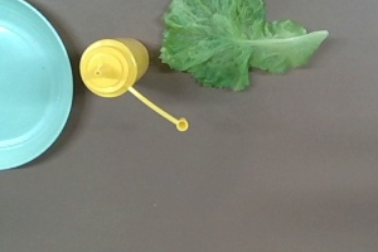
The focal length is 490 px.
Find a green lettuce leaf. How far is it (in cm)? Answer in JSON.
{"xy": [228, 38], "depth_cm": 51.8}
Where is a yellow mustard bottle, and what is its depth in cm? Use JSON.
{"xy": [112, 67], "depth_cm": 39.3}
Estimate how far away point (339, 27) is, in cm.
53.2
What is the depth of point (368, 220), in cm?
58.0
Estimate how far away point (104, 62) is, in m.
0.392
